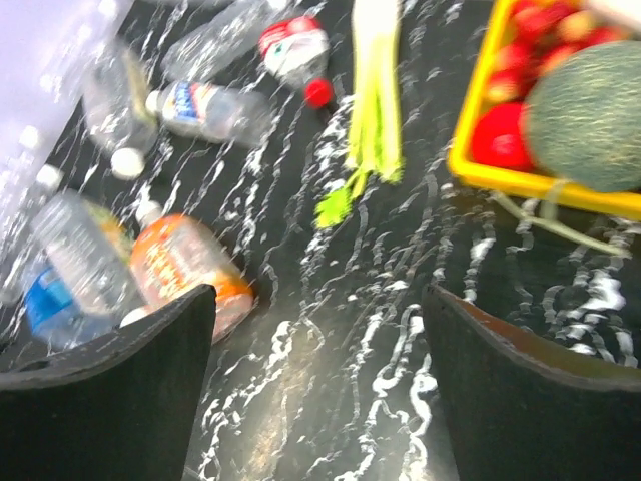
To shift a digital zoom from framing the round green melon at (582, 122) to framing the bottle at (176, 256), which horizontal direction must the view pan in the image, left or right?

Left.

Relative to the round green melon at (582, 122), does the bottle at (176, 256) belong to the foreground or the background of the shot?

The background.

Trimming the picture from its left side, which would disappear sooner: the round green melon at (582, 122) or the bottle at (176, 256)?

The bottle.

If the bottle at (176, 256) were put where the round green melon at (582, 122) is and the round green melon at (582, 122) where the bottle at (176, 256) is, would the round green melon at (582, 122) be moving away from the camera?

Yes.

